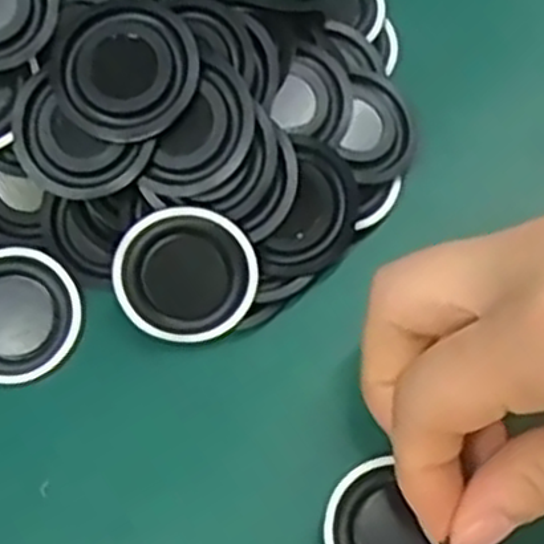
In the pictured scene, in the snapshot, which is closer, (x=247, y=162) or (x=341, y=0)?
(x=247, y=162)

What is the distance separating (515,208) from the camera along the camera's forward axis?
11.15 inches

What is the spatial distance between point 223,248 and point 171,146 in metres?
0.031

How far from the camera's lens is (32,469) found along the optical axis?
253 mm

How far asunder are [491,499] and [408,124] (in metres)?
0.118

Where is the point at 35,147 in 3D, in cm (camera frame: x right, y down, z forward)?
(-6.4, -3.3, 24.8)

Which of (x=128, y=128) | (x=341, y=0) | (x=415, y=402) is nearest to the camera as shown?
(x=415, y=402)

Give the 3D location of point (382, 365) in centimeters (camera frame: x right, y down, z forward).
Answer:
(2.7, 2.3, 22.9)

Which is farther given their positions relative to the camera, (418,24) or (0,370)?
(418,24)

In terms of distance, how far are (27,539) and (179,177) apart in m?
0.107

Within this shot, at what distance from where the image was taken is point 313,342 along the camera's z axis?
267mm

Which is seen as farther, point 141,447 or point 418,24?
point 418,24

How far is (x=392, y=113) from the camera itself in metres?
0.280

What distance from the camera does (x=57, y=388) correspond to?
262 mm

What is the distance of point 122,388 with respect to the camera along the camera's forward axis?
0.262 metres

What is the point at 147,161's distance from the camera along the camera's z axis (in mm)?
249

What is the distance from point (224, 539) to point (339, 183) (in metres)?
0.103

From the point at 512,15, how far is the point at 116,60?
132 mm

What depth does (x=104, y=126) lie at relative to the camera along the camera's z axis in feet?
0.803

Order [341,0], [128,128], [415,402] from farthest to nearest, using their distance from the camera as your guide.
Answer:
[341,0], [128,128], [415,402]

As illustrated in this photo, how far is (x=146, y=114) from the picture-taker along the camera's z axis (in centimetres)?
24.6

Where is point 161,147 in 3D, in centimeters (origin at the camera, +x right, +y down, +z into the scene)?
(-3.0, -3.3, 24.9)
